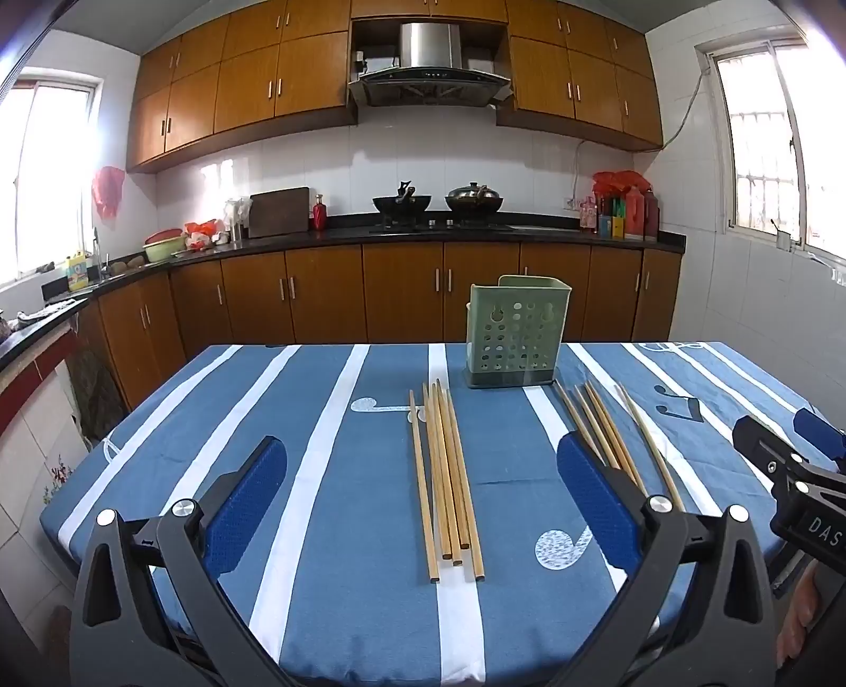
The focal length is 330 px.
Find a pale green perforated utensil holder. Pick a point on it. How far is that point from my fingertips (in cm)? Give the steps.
Where the fingertips would meet: at (421, 428), depth ≈ 13.1 cm
Pale green perforated utensil holder: at (515, 318), depth ≈ 40.6 cm
Forward = object depth − fingertip depth = 40.6 − 13.1 = 27.5 cm
Right of the fingertips ≈ 12.0 cm
Down from the fingertips ≈ -6.7 cm
Total distance = √(forward² + right² + down²) = √(27.5² + 12.0² + (-6.7)²) = 30.7 cm
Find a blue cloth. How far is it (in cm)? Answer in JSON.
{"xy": [365, 611], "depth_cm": 16.3}
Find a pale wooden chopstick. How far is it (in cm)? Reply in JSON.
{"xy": [427, 401], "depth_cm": 40.6}
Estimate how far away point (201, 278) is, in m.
1.438
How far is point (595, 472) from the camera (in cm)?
8.1
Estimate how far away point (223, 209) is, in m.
1.712
